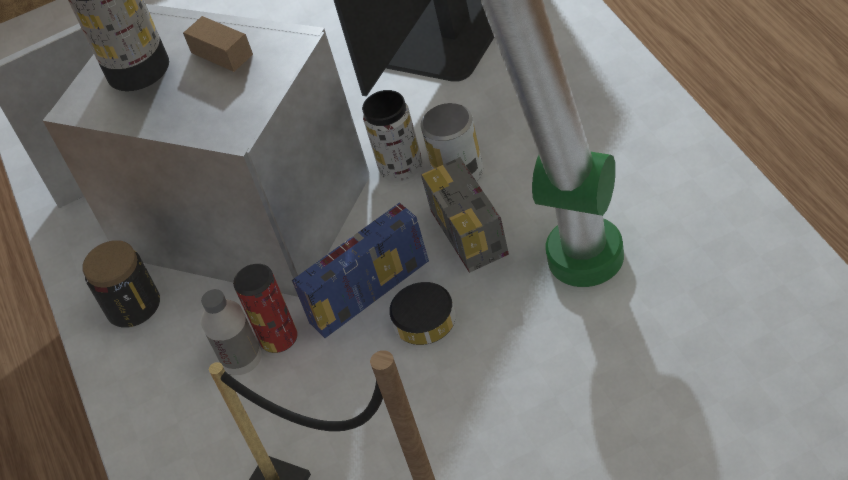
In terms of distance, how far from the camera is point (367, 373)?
1.804 meters

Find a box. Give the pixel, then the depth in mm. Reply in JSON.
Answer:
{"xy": [218, 43], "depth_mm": 1793}

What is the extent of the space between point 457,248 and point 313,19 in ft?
2.006

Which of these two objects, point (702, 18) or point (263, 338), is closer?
point (263, 338)

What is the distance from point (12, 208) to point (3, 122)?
41.33 inches

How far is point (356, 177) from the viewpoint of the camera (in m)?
1.997

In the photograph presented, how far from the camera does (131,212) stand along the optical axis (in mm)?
1911

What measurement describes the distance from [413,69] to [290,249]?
0.451 m

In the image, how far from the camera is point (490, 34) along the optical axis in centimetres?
218.1

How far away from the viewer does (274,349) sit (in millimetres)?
1843

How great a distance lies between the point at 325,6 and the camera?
2321 millimetres

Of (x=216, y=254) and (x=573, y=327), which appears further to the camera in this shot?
(x=216, y=254)

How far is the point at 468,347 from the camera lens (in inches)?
70.89

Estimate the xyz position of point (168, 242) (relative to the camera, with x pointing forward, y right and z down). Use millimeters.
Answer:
(1935, -360, 4)

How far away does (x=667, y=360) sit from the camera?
5.676ft

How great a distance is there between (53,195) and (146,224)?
0.828ft

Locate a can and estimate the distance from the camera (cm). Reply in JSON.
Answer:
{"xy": [422, 313], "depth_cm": 180.7}

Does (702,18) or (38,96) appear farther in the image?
(702,18)

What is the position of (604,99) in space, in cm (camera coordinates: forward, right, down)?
(205.3, 27.0, -21.0)
